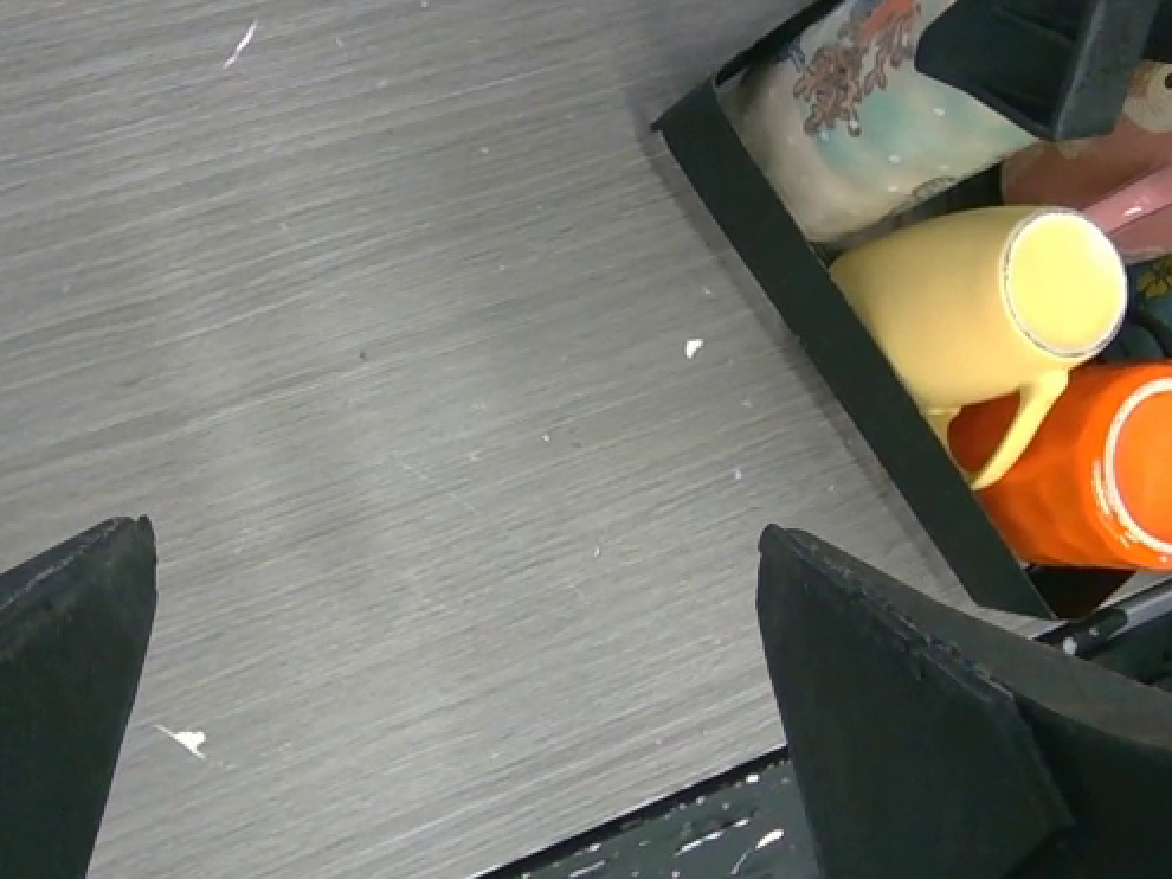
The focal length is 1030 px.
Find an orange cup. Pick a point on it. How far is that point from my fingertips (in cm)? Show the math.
Where the fingertips would meet: pixel (453, 544), depth ≈ 14.9 cm
Orange cup: pixel (1123, 486), depth ≈ 39.5 cm
Forward = object depth - fingertip depth = 39.5 - 14.9 = 24.6 cm
Right of the fingertips ≈ 25.6 cm
Down from the fingertips ≈ 0.8 cm
Total distance = √(forward² + right² + down²) = √(24.6² + 25.6² + 0.8²) = 35.5 cm
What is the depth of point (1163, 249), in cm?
43.8
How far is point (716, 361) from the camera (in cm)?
47.9
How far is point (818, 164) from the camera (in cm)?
40.5
